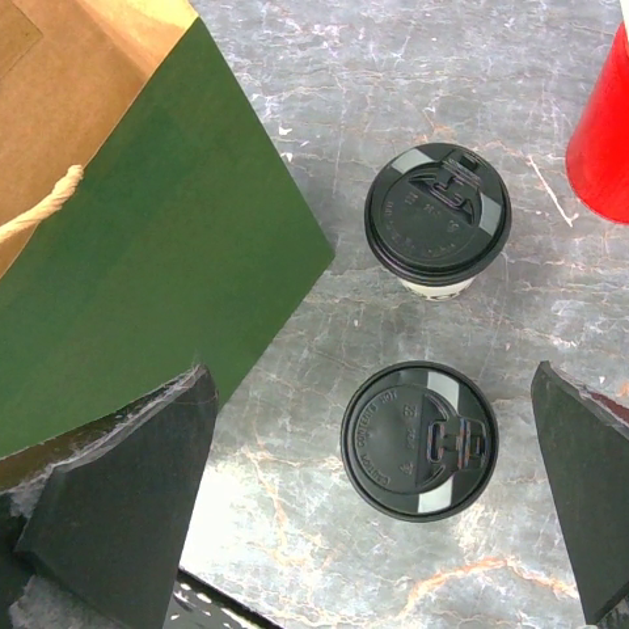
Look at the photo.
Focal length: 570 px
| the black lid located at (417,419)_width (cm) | 9 |
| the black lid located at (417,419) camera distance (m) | 0.31 |
